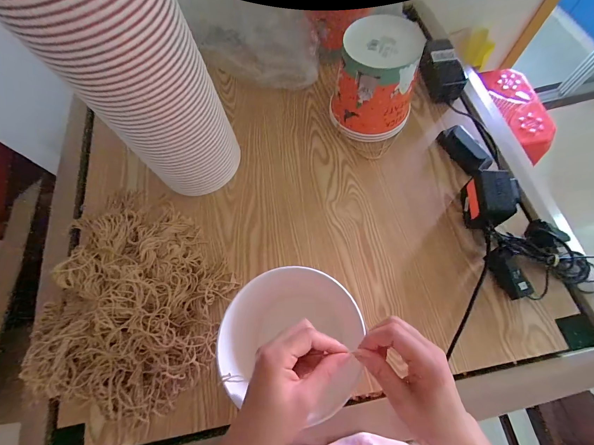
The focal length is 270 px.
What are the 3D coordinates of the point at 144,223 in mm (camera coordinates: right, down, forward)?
(-266, 1, 482)

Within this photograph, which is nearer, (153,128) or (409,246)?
(153,128)

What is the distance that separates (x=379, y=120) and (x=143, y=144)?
15.63 inches

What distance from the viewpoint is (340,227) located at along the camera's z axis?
48.1cm

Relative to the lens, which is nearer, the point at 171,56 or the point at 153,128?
the point at 171,56

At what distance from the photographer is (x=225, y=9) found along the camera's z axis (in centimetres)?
64.7

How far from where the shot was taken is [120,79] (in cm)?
35.2

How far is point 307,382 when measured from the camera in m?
0.232

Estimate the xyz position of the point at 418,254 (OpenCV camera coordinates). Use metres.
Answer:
(0.209, 0.054, 0.456)

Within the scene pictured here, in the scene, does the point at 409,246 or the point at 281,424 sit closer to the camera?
the point at 281,424

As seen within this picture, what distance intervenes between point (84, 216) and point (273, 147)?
368 millimetres

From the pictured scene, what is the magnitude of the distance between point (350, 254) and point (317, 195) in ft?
0.423

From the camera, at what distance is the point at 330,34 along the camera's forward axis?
60.0 cm

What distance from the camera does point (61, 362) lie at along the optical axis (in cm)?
37.9

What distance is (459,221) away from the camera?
1.519 feet

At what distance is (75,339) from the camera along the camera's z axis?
387mm

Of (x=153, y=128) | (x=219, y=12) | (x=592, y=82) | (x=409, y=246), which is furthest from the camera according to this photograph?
(x=592, y=82)

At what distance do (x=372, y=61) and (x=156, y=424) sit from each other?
0.629 metres

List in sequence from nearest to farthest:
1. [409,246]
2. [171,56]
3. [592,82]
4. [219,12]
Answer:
[171,56] → [409,246] → [219,12] → [592,82]

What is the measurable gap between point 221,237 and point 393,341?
0.346 meters

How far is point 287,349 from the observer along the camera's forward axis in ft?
0.763

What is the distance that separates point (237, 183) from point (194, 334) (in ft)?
0.903

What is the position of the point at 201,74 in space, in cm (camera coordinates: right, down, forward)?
(-14.0, -22.0, 41.1)
